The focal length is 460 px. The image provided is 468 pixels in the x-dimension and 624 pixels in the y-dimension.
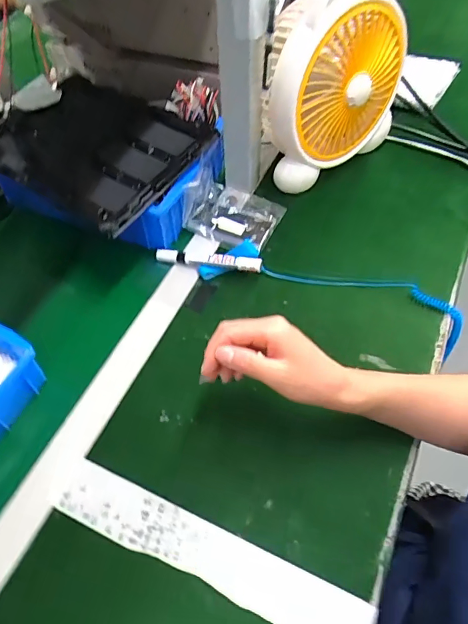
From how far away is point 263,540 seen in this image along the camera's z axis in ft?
1.369

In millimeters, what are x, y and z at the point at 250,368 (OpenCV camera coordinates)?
(14, 48, 397)

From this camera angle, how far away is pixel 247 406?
18.56 inches

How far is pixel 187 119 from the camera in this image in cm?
65.3

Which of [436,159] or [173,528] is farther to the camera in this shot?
[436,159]

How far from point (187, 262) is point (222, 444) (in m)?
0.245

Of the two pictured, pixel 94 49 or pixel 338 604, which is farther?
pixel 94 49

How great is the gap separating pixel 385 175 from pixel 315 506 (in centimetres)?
50.8

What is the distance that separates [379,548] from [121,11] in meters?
0.733

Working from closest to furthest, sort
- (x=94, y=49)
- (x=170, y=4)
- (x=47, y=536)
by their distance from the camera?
(x=47, y=536)
(x=170, y=4)
(x=94, y=49)

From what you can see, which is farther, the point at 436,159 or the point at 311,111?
the point at 436,159

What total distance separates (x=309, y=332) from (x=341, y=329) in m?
0.038

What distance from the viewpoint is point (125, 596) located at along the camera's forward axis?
1.297 feet

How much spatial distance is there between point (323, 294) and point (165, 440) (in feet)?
0.848

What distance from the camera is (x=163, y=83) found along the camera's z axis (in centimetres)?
70.9

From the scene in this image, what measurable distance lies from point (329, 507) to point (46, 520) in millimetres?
271

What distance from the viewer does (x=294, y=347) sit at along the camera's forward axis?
1.310 ft

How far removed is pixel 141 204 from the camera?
545 mm

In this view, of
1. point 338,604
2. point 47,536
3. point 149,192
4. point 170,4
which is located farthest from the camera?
point 170,4

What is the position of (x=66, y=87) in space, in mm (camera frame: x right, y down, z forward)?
(-239, -319, 644)

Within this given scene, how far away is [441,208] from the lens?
704mm

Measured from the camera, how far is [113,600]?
39.4 cm

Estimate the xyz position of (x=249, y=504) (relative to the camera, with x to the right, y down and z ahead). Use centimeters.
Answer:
(1.4, 18.1, 43.4)
